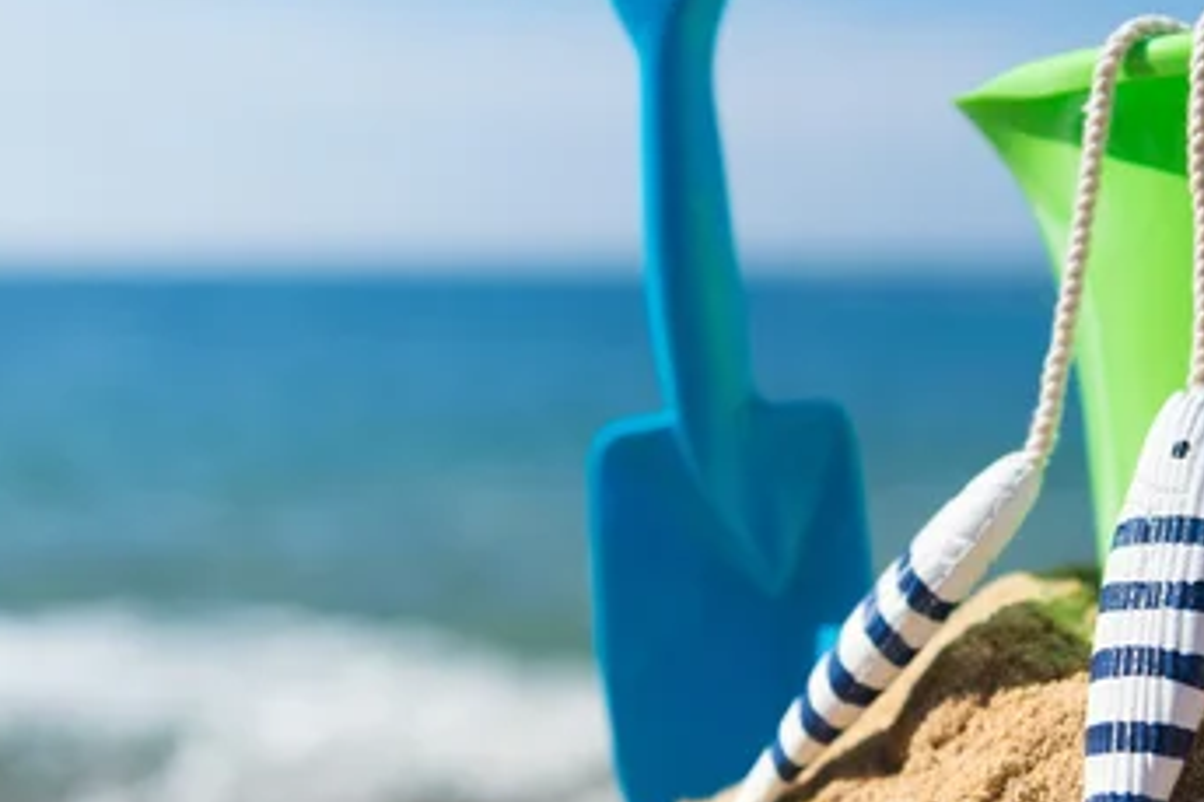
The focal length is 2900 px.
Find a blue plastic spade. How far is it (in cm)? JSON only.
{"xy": [715, 453], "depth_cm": 74.4}
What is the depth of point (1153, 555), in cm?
56.7
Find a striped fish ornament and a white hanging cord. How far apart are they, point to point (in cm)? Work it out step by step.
Striped fish ornament: at (957, 527), depth ≈ 61.0 cm
White hanging cord: at (1083, 222), depth ≈ 61.0 cm
Gap across the image ≈ 6.9 cm
Depth gap = 61.0 − 61.0 = 0.0 cm
Straight-line distance = √(gap across the image² + depth gap²) = √(6.9² + 0.0²) = 6.9 cm
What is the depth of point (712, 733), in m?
0.758
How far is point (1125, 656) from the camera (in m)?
0.561
